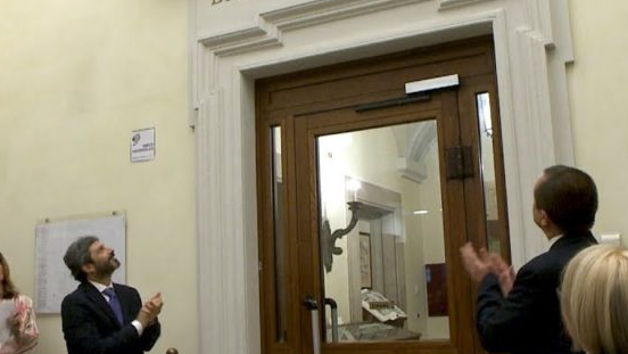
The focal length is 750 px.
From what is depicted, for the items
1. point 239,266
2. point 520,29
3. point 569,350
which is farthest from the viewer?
point 239,266

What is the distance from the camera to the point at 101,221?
15.4 ft

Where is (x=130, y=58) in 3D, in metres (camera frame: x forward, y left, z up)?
(4.76, 1.14, 0.74)

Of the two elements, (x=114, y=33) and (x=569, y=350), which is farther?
(x=114, y=33)

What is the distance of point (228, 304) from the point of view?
4119 millimetres

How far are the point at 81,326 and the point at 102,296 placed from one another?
0.70 feet

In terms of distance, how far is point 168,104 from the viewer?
4.55m

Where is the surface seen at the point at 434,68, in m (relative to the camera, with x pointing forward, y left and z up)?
(3.92, -0.63, 0.57)

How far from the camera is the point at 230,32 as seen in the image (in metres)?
4.30

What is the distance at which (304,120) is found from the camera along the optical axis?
4288 millimetres

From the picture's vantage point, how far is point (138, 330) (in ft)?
11.7

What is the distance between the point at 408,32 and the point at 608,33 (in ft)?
3.21

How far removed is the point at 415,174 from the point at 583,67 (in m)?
1.00

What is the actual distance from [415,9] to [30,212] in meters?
2.87

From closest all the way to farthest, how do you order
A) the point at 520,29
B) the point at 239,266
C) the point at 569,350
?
the point at 569,350, the point at 520,29, the point at 239,266

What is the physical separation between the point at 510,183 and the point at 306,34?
4.71ft

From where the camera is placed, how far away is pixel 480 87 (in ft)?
12.4

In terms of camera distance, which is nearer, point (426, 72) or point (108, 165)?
point (426, 72)

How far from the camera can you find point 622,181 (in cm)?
325

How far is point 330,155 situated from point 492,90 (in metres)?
0.98

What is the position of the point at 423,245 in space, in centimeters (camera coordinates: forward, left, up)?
(384, -57, -35)

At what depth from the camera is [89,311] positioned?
142 inches
